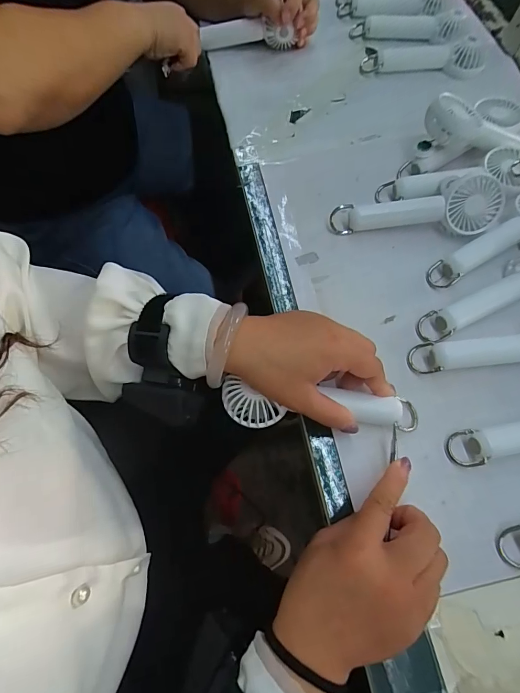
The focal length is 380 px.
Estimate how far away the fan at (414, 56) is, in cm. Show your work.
Endpoints: (362, 59), (485, 58)
Real size ≈ 16.4 cm
Size in pixels = √((485 - 362)² + (59 - 58)²) = 123 px
Depth = focal length × real size / size in pixels = 380 × 16.4 / 123 = 50.7 cm
